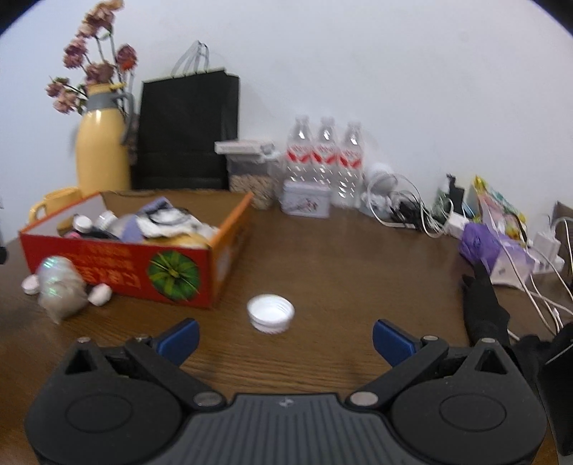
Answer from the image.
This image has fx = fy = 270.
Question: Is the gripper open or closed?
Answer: Open

Question: Tell me the distance from the camera to the point at (x=61, y=283). No need to be exact.
Answer: 19 cm.

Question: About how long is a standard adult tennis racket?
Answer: A standard adult tennis racket is about 69 centimetres (27 inches) long.

Question: Depth of the spot at pixel (x=332, y=326) from the viewer? No need to be exact.
Answer: 26 cm.

Question: How far into the scene is the spot at pixel (x=339, y=138), counting from the camera? No need to be exact.
Answer: 61 cm.

Question: The white bottle cap at (x=271, y=313) is how far from the camera? No need to be exact.
Answer: 24 cm.

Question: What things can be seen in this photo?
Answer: Wooden table, red box, clear bottles, yellow vase with flowers, black bag, white cables, small white round object

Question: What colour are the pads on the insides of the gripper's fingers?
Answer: The pads are blue.

